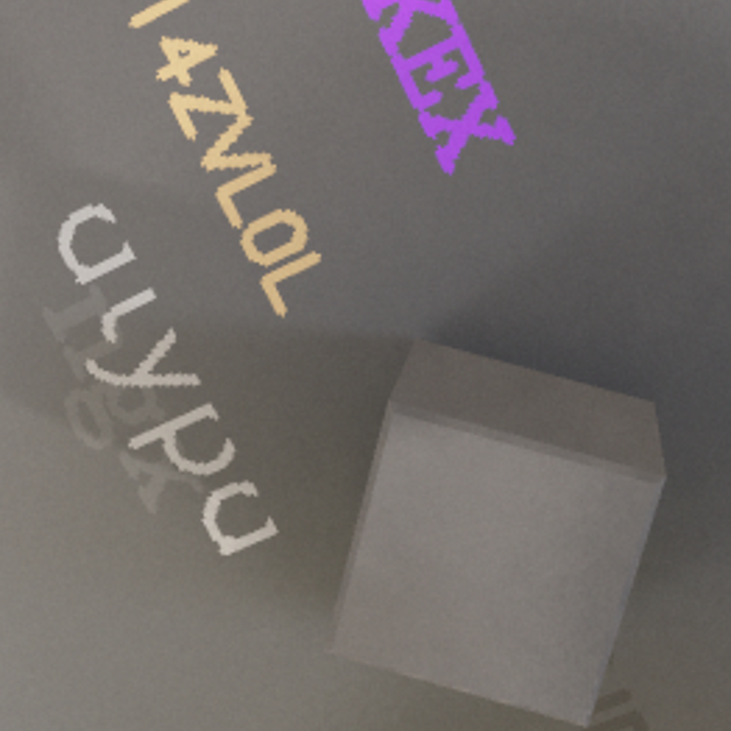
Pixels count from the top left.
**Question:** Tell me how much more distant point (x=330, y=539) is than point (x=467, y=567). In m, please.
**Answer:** How much farther point (x=330, y=539) is than point (x=467, y=567) from the camera: 0.032 metres.

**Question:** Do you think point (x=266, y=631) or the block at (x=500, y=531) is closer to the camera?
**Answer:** Out of point (x=266, y=631) and the block at (x=500, y=531), closest to the camera is the block at (x=500, y=531).

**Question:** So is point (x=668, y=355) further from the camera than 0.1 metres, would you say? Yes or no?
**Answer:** yes

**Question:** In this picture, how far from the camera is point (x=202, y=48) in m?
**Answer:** The distance between the lens and point (x=202, y=48) is 0.175 metres.

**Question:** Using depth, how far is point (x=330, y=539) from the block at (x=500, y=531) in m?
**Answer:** The distance of point (x=330, y=539) from the block at (x=500, y=531) is about 0.038 metres.

